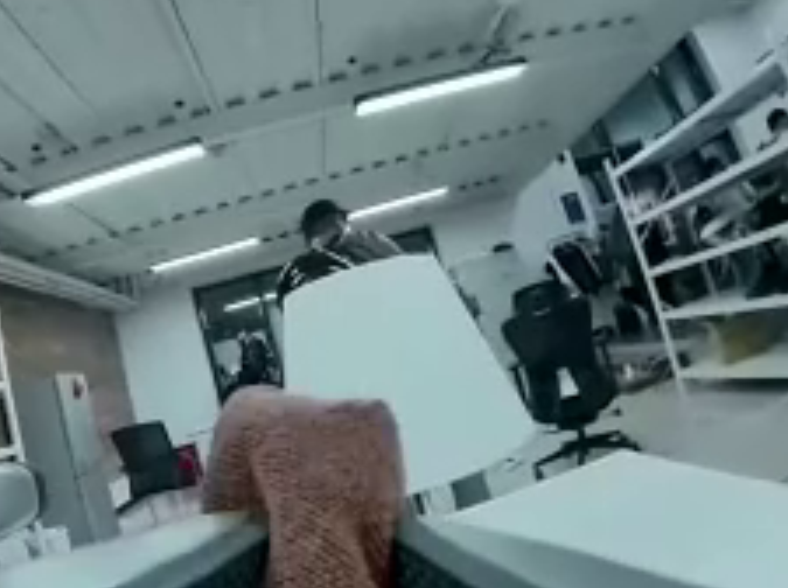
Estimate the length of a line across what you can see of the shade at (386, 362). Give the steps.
True size ≈ 17.6 cm
Edges: (334, 275), (455, 476)
Apparent size = sqrt((455 - 334)^2 + (476 - 275)^2) = 235 px
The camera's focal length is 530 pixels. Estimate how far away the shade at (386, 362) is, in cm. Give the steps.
Depth = focal length * true size / apparent size = 530 * 17.6 / 235 = 39.7 cm
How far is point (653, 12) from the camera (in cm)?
341.2
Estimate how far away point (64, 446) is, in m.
3.922
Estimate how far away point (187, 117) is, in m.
3.529
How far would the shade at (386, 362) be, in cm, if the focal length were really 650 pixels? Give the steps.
Depth = focal length * true size / apparent size = 650 * 17.6 / 235 = 48.7 cm
